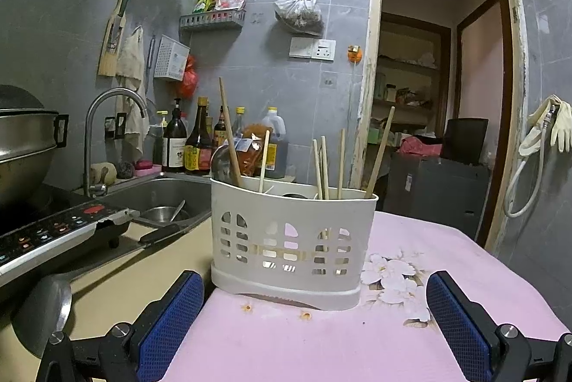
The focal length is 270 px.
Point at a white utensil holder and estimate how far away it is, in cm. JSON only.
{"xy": [276, 246], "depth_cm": 26.8}
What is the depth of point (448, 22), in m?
1.793
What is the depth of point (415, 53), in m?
2.034
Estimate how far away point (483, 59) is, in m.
1.391
